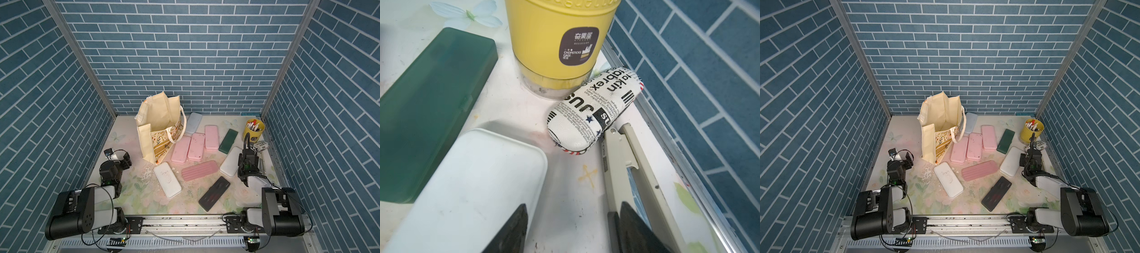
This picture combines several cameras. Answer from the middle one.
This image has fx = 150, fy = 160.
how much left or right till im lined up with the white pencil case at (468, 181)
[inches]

Left by 3.5 inches

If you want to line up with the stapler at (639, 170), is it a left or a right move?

Right

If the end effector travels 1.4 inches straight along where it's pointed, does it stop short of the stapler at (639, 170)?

Yes

